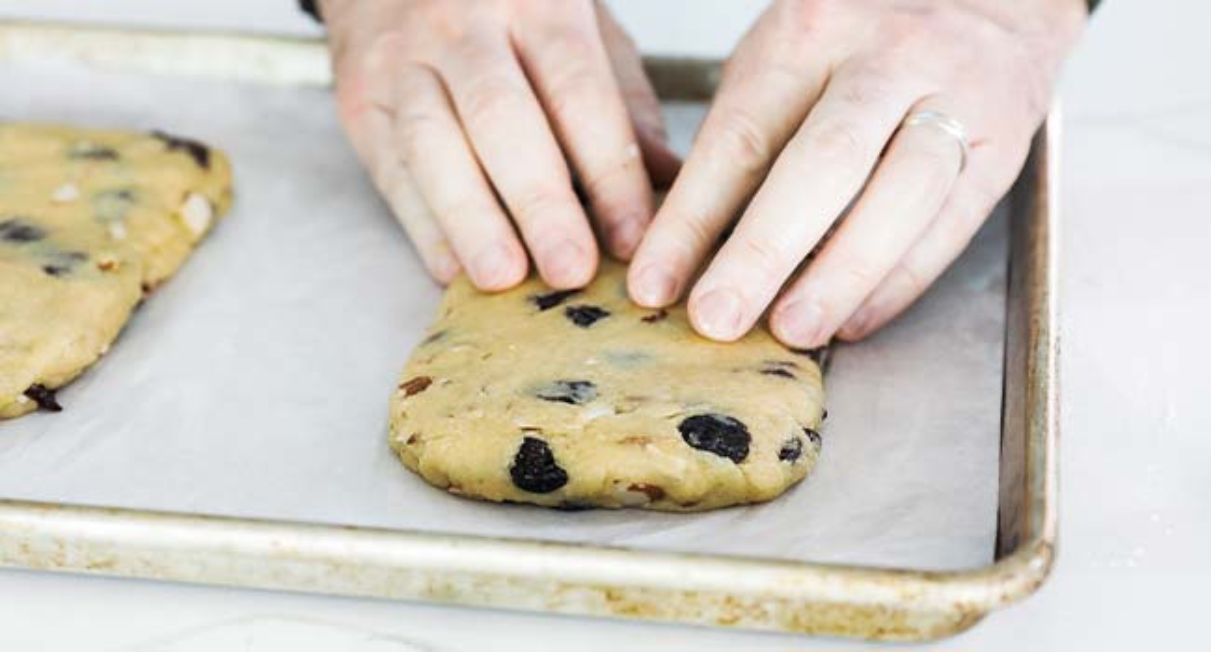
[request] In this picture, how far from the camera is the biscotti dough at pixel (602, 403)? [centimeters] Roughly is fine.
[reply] roughly 67 cm
